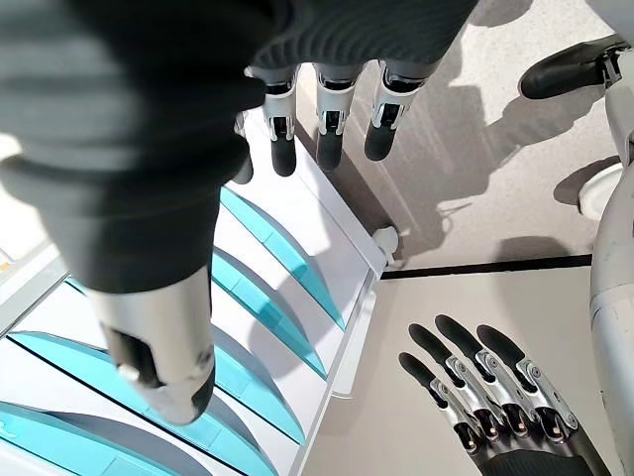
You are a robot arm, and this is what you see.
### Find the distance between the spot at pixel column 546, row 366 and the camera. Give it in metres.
The camera is 0.656 m from the spot at pixel column 546, row 366.

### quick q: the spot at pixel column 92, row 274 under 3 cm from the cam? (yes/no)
no

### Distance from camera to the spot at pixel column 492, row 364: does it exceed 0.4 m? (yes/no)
no

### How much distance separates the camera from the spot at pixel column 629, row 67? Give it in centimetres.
Roughly 44.4 cm.

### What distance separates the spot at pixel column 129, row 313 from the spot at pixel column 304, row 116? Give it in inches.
roughly 32.3 in

